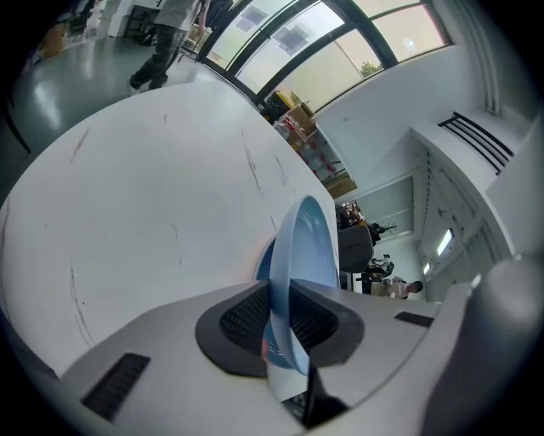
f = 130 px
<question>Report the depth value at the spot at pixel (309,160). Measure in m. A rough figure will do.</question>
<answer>About 2.14 meters from the camera.</answer>
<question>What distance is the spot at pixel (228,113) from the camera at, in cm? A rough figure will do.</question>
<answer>Somewhere near 27 centimeters.</answer>
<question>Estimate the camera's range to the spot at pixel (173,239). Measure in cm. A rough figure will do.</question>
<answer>The camera is 13 centimeters from the spot at pixel (173,239).</answer>
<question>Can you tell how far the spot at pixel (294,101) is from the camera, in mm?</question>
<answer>Roughly 1948 millimeters from the viewpoint.</answer>
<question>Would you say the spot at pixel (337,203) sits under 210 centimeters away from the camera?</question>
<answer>nope</answer>
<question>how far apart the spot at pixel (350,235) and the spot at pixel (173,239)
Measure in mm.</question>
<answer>My estimate is 1251 millimeters.</answer>
